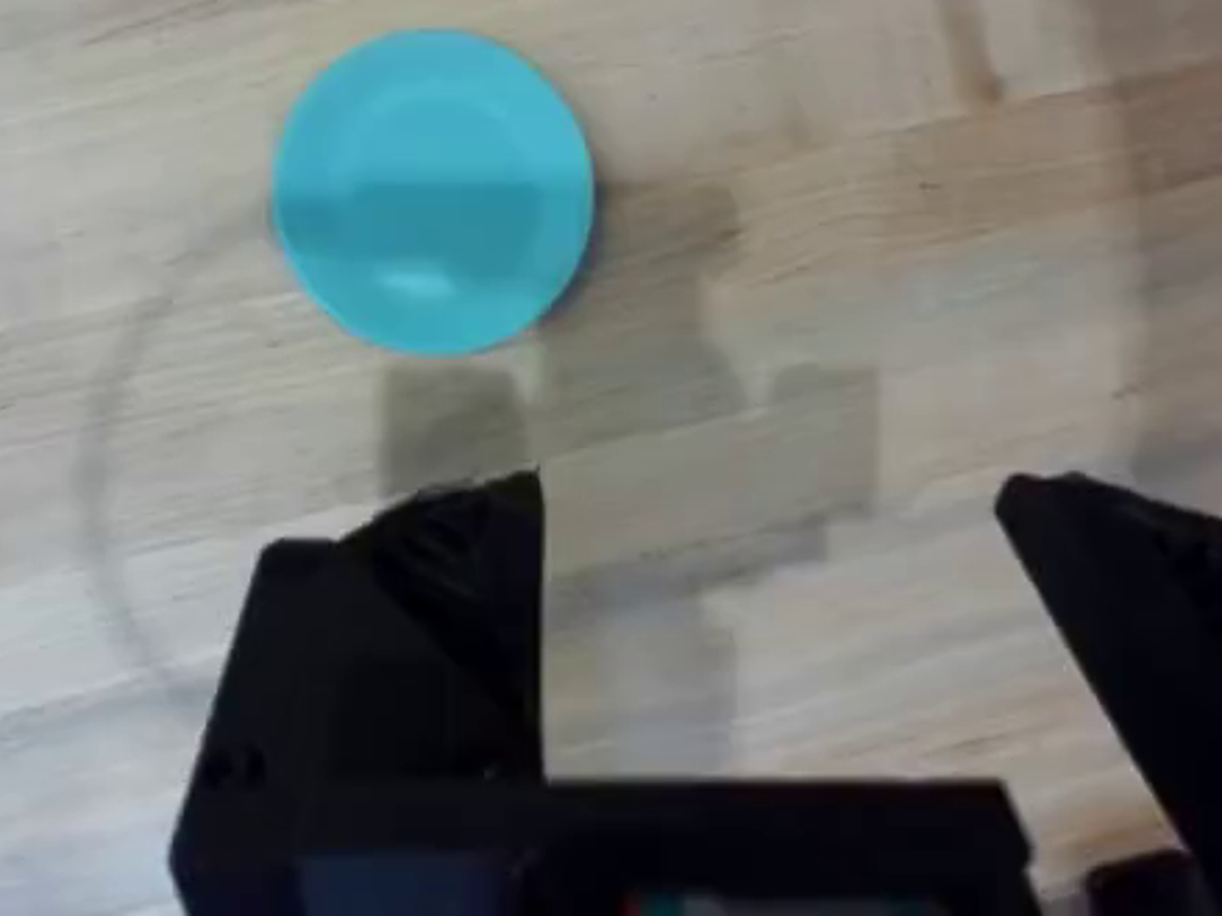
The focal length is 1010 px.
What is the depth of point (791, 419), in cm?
39.6
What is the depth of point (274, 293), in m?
0.38
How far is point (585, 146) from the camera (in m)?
0.38
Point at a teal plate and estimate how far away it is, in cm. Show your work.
Position in the image: (432, 187)
Edge pixels: (271, 193), (594, 193)
Apparent size = 594 - 271 = 323 px
Actual size: about 11.7 cm
Distance = focal length * actual size / apparent size = 1010 * 11.7 / 323 = 36.6 cm
